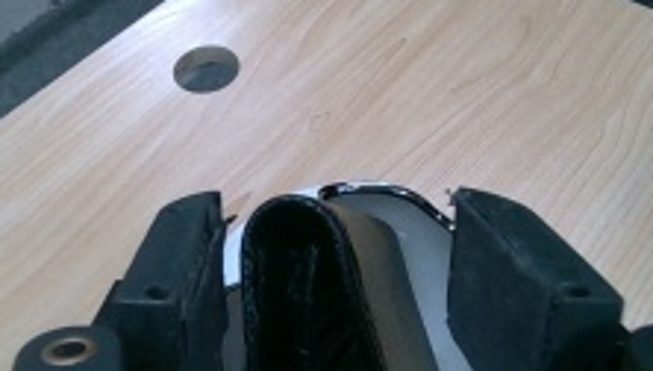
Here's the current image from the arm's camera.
So how far away from us is the spot at (410, 104) in this picture? Round it.
45 centimetres

Q: distance between the spot at (101, 257) and the spot at (410, 104)? Round it.
23 centimetres

Would the spot at (101, 210) be more than 30 centimetres from the camera in this shot? Reply YES or NO.
YES

The spot at (101, 210) from the spot at (642, 278), distance? Round it.
32 centimetres

